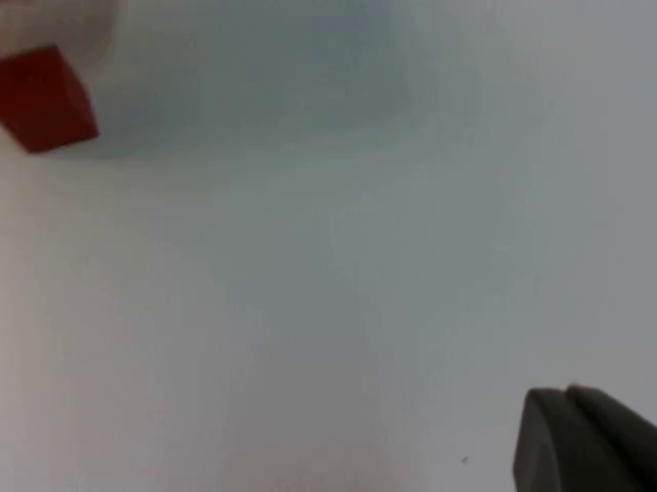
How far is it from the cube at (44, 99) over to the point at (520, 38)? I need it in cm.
32.8 centimeters
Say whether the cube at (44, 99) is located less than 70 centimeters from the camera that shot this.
yes
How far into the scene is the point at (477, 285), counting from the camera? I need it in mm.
376 millimeters
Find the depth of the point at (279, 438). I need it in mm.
346 millimeters
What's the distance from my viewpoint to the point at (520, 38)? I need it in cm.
45.8 centimeters
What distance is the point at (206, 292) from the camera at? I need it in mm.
382 millimeters
